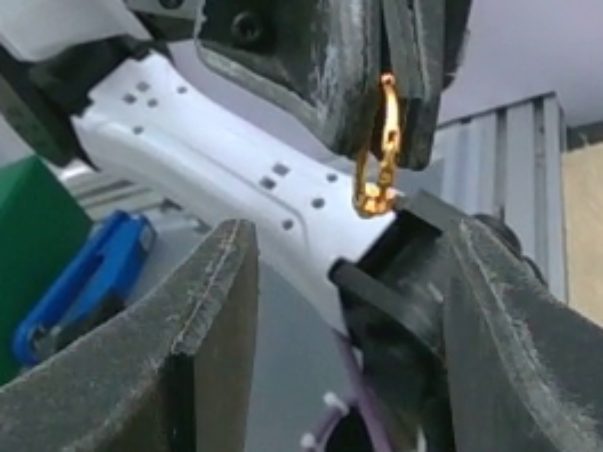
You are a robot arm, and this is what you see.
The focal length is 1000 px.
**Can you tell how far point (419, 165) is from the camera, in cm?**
Around 15.1 centimeters.

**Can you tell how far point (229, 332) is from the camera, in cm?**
Around 10.9 centimeters.

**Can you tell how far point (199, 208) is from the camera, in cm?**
Around 53.6 centimeters.

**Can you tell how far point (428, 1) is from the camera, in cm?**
Around 15.7 centimeters.

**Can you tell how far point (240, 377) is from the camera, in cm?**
Around 11.9 centimeters.

